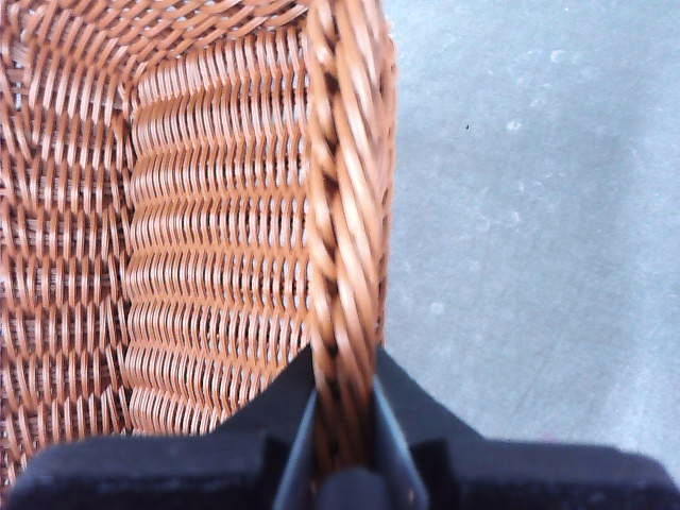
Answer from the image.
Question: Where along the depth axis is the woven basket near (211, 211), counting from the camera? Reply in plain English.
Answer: Roughly 19.6 cm from the viewpoint.

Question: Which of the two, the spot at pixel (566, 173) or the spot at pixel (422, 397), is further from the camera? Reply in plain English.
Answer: That's the spot at pixel (566, 173).

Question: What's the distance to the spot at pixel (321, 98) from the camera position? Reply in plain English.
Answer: Around 9.0 cm.

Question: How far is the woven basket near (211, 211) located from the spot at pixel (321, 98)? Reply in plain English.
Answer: Straight line: 11.8 cm.

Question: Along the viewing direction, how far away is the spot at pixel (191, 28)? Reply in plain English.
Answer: Close to 18.9 cm.

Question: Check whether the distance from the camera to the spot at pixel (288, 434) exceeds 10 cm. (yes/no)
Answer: no

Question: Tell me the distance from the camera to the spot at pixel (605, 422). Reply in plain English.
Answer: Roughly 34.1 cm.

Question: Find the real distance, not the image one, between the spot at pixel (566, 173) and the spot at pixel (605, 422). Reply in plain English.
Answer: Just about 20.0 cm.

